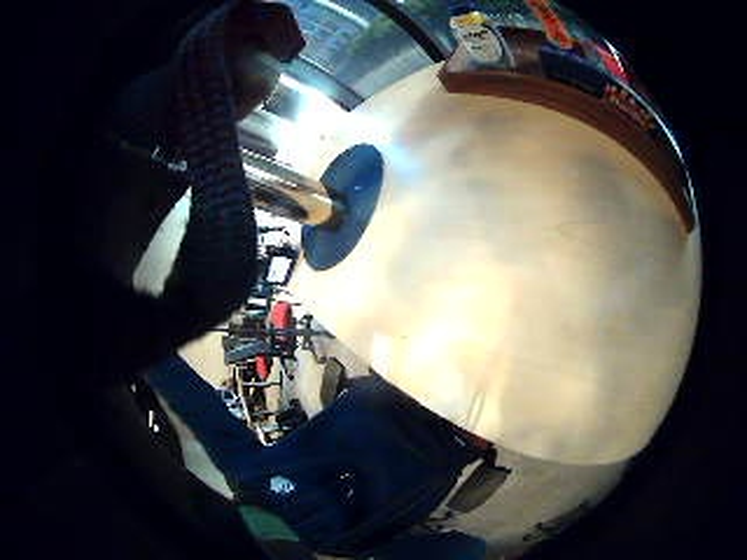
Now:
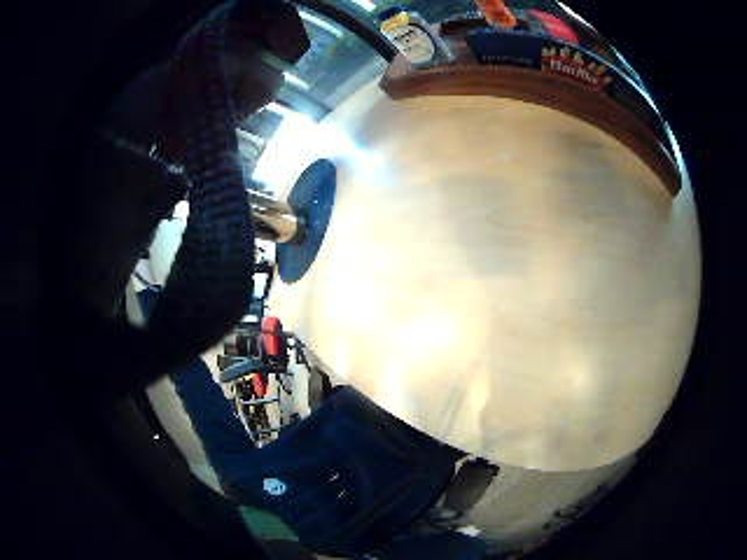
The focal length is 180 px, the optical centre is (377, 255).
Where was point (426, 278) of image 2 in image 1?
[499, 277]
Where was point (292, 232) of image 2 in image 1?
[326, 215]
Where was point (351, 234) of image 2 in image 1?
[406, 224]
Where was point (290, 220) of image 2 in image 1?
[324, 202]
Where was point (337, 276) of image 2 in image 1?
[386, 267]
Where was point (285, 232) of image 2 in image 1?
[318, 214]
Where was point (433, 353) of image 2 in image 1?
[500, 350]
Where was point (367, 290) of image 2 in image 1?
[427, 284]
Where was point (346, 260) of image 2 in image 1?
[400, 250]
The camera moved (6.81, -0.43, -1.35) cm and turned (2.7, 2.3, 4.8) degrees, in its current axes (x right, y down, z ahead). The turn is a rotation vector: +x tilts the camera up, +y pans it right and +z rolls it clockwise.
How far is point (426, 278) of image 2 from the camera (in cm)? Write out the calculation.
Same point in image 1: (499, 277)
Lens distortion: too large to triangulate
Estimated depth ≈ 17.3 cm
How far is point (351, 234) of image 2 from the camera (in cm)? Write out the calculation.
Same point in image 1: (406, 224)
Lens distortion: small
Without the rotation = (406, 224) rotated by (-2.7, -2.3, -4.8) degrees = (396, 231)
Parallax in x = 396 − 351 = 45 px
Pixels from centre = 396 − 377 = 19 px
Depth = (focal length × move right − pixels from centre × move ahead) / parallax = (180 × 6.81 − 19 × (-1.35)) / 45 = (1225.8 − (-25.65)) / 45 = 1251.45 / 45 = 27.8 cm
